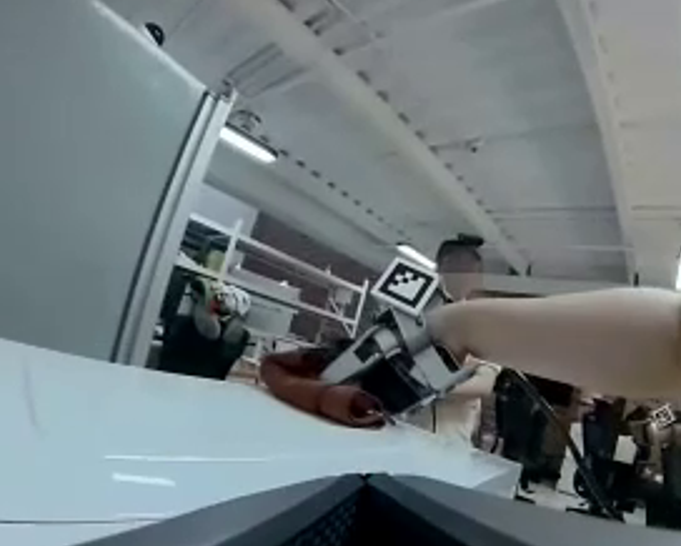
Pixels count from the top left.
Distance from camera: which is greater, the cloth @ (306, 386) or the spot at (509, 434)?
The spot at (509, 434).

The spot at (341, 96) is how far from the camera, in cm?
257.3 cm.

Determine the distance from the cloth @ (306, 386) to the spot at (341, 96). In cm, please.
256.2 cm.

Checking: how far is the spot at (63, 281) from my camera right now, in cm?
50.8 cm.

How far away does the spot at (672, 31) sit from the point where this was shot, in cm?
138.4 cm.

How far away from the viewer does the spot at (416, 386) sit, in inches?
16.7 in.

